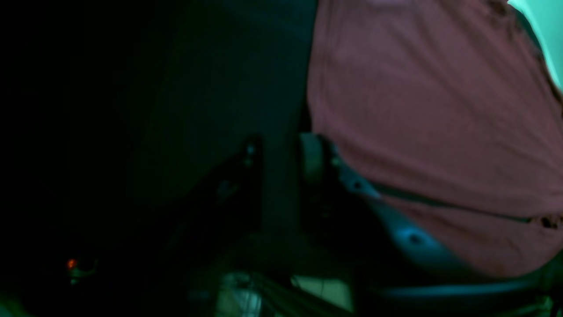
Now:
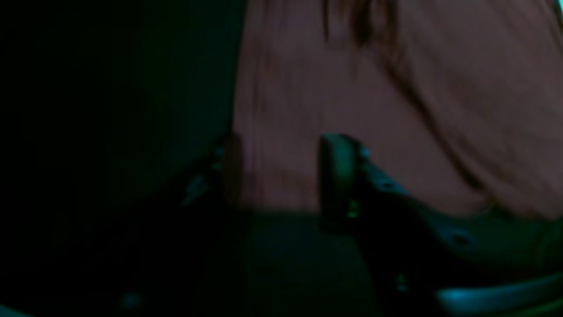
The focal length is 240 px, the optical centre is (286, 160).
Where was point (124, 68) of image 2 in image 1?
[242, 50]
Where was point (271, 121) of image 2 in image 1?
[335, 102]
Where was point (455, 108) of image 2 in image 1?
[462, 121]
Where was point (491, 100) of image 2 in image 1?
[487, 121]
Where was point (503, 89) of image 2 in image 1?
[495, 115]
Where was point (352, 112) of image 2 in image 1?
[390, 108]
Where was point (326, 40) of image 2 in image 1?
[369, 58]
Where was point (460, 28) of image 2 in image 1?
[459, 68]
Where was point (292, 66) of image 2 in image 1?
[348, 70]
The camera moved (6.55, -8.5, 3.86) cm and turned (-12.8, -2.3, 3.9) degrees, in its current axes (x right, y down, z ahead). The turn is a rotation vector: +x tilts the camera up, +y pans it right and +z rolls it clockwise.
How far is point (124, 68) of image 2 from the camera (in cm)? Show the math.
Match in image 1: (242, 50)
Lens distortion: small
Without the rotation = (242, 50) rotated by (12.8, 2.3, -3.9) degrees = (236, -19)
Parallax in x = 236 - 124 = 112 px
Pixels from centre = 236 - 286 = -50 px
Depth = (focal length · move right - pixels from centre · move ahead) / parallax = (240 · 6.55 - (-50) · 3.86) / 112 = (1572 - (-193)) / 112 = 1765 / 112 = 15.8 cm
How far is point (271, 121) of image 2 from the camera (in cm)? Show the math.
Match in image 1: (335, 102)
Lens distortion: small
Without the rotation = (335, 102) rotated by (12.8, 2.3, -3.9) degrees = (343, 36)
Parallax in y = 36 - 121 = -85 px
Pixels from centre = 36 - 160 = -124 px
Depth = (focal length · move down - pixels from centre · move ahead) / parallax = (240 · (-8.5) - (-124) · 3.86) / (-85) = (-2040 - (-478.64)) / (-85) = -1561.36 / (-85) = 18.4 cm
